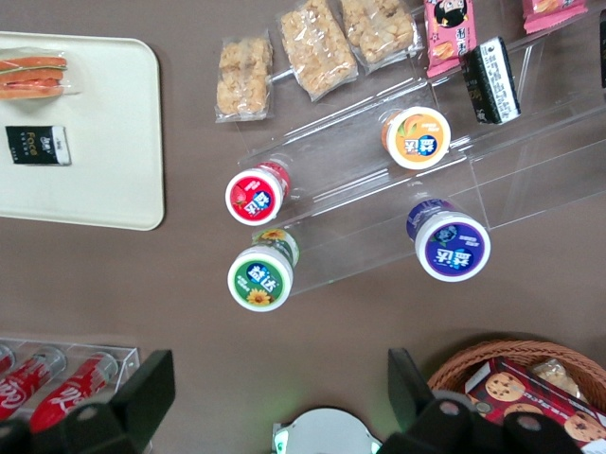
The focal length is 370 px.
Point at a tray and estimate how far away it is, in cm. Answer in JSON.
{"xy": [110, 186], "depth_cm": 54.3}
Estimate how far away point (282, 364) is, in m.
0.598
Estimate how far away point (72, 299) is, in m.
0.606
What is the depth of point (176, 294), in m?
0.582
